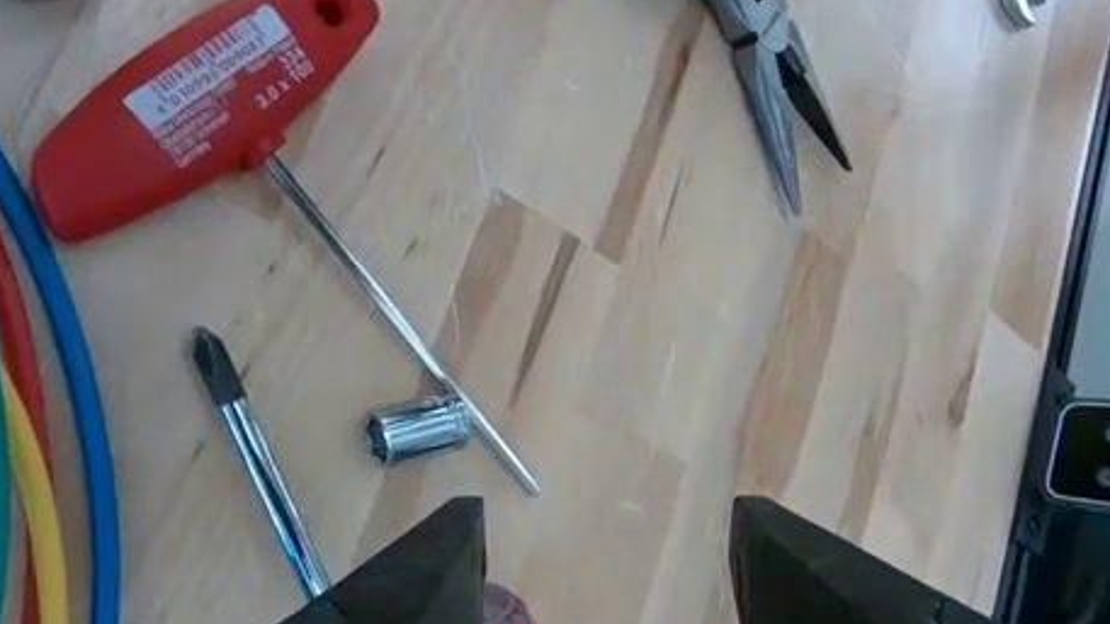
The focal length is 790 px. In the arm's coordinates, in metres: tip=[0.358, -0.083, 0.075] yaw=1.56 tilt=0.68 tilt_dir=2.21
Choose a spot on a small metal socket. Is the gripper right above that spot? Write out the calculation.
Small metal socket: at (421, 428)
Going straight down, the gripper lands at: (393, 494)
Gap right in the image ≈ 0.003 m
Gap up in the image ≈ 0.015 m
Image right, in the arm's axes = (cos(yaw), sin(yaw)) = (cos(1.56), sin(1.56)) = (0.011, 1.000)
Image up, in the arm's axes = (-sin(yaw), cos(yaw)) = (-1.000, 0.011)
Move = gap right × image right + gap up × image up = 0.003 × (0.011, 1.000) + 0.015 × (-1.000, 0.011) = (-0.015, 0.003) m
Goal = tip + move = (0.358, -0.083) + (-0.015, 0.003) = (0.343, -0.080) m
Length of the move = √((-0.015)² + 0.003²) = 0.015 m
Lined up (within 0.02 m)? 0.015 < 0.02, so yes
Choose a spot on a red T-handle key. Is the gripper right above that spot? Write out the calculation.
Red T-handle key: at (183, 122)
Going straight down, the gripper lands at: (393, 494)
Gap right in the image ≈ -0.048 m
Gap up in the image ≈ 0.071 m
Image right, in the arm's axes = (cos(yaw), sin(yaw)) = (cos(1.56), sin(1.56)) = (0.011, 1.000)
Image up, in the arm's axes = (-sin(yaw), cos(yaw)) = (-1.000, 0.011)
Move = gap right × image right + gap up × image up = -0.048 × (0.011, 1.000) + 0.071 × (-1.000, 0.011) = (-0.072, -0.047) m
Goal = tip + move = (0.358, -0.083) + (-0.072, -0.047) = (0.286, -0.130) m
Length of the move = √((-0.072)² + (-0.047)²) = 0.086 m
Lined up (within 0.02 m)? 0.086 ≥ 0.02, so no
